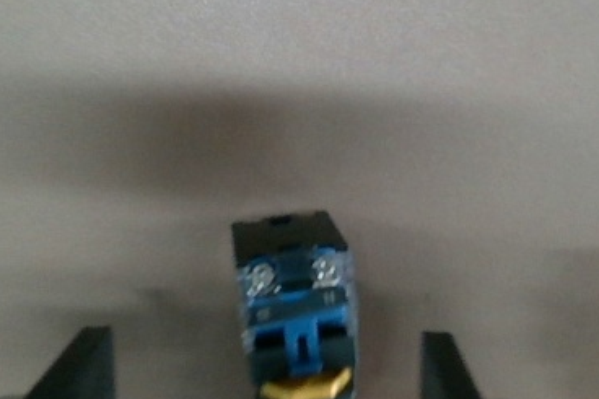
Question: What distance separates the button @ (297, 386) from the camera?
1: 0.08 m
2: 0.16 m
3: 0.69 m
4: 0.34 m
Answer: 2

